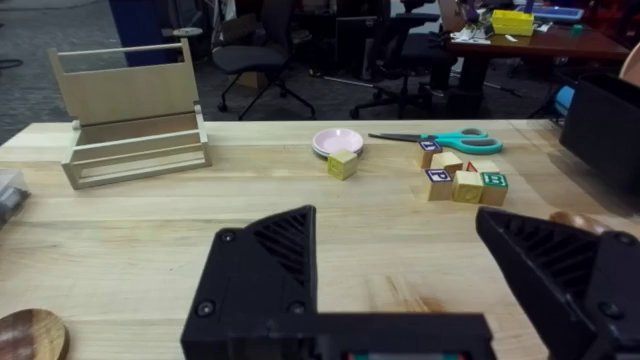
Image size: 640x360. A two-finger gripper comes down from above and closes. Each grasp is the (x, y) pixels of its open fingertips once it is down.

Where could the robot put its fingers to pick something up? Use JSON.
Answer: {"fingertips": [[320, 168], [363, 170]]}

